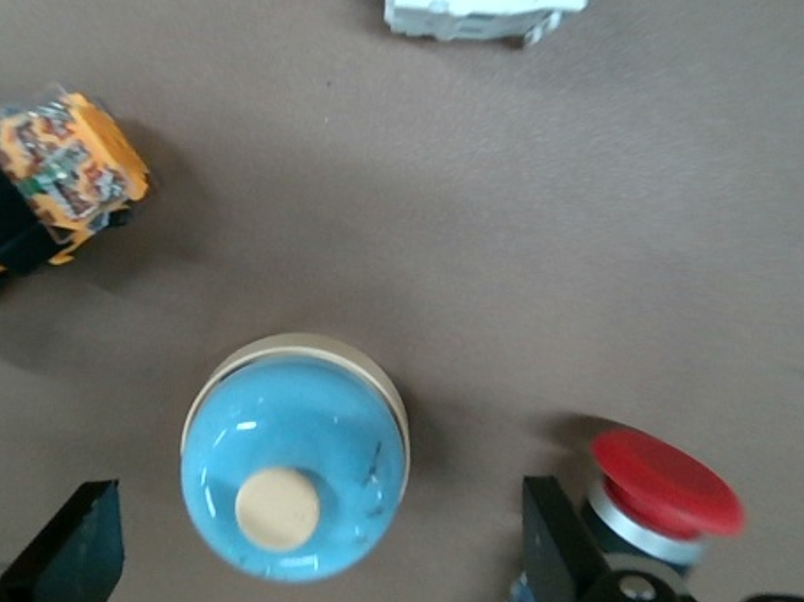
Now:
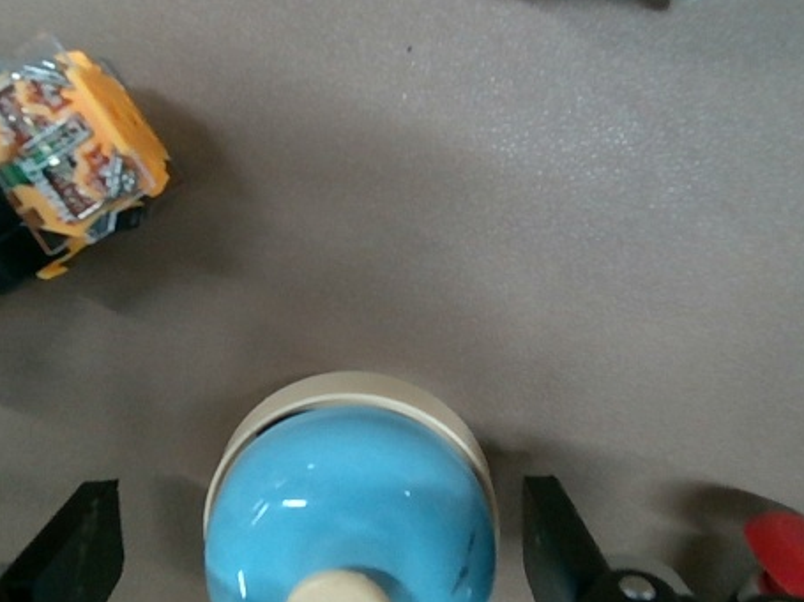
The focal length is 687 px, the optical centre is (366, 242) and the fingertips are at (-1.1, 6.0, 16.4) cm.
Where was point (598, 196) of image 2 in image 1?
[478, 191]
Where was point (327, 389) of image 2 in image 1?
[275, 344]
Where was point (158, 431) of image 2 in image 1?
[146, 384]
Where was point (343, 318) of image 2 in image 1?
[287, 292]
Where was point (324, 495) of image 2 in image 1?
[268, 419]
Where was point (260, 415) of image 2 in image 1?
[224, 367]
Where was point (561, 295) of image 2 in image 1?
[453, 269]
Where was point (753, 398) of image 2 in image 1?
[606, 345]
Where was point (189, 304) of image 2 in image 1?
[168, 283]
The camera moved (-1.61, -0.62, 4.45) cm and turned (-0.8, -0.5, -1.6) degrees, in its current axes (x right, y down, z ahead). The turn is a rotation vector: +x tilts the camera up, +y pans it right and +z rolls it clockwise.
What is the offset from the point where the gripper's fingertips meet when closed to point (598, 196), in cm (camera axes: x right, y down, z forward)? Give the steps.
Match in image 1: (478, 191)
Lens distortion: small
Without the rotation = (478, 191) rotated by (0.8, 0.5, 1.6) degrees = (486, 185)
Disparity in x = 486 - 598 = -112 px
Pixels from centre = 486 - 366 = 120 px
Depth = (focal length * move right - pixels from centre * move ahead) / disparity = (687 * (-1.61) - 120 * 4.45) / (-112) = (-1106.07 - 534) / (-112) = -1640.07 / (-112) = 14.6 cm
Right of the camera = (x - centre x) * depth / focal length = (598 - 366) * 14.6 / 687 = 4.9 cm
Down from the camera = (y - centre y) * depth / focal length = (196 - 242) * 14.6 / 687 = -1.0 cm
From the fingertips = (right, down, depth) - fingertips = (4.9, -1.0, 14.6) - (-1.1, 6.0, 16.4) = (6.0, -7.0, -1.8) cm
Is that point where the fingertips would close? no
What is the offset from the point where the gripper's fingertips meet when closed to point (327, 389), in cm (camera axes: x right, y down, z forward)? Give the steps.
Match in image 1: (275, 344)
Lens distortion: small
Without the rotation = (275, 344) rotated by (0.8, 0.5, 1.6) degrees = (279, 332)
Disparity in y = 332 - 389 = -57 px
Pixels from centre = 332 - 242 = 90 px
Depth = (focal length * move down - pixels from centre * move ahead) / disparity = (687 * (-0.62) - 90 * 4.45) / (-57) = (-425.94 - 400.5) / (-57) = -826.44 / (-57) = 14.5 cm
Right of the camera = (x - centre x) * depth / focal length = (327 - 366) * 14.5 / 687 = -0.8 cm
Down from the camera = (y - centre y) * depth / focal length = (389 - 242) * 14.5 / 687 = 3.1 cm
From the fingertips = (right, down, depth) - fingertips = (-0.8, 3.1, 14.5) - (-1.1, 6.0, 16.4) = (0.3, -2.9, -1.9) cm
Is that point where the fingertips would close? no
